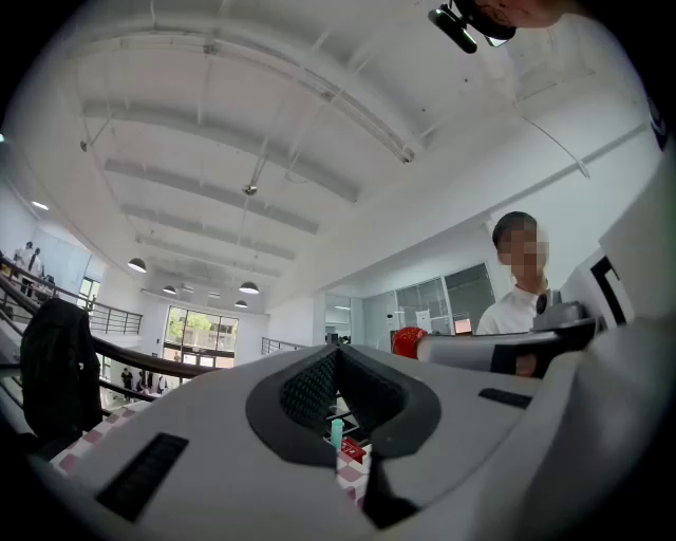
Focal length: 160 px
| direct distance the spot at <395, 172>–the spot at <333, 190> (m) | 1.08 |
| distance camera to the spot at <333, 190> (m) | 2.63 |
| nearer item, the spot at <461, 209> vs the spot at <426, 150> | spot at <461, 209> |
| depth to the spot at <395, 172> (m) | 2.21 |
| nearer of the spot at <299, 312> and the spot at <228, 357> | spot at <299, 312> |
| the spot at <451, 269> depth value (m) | 3.00 |
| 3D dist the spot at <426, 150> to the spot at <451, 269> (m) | 2.41 |
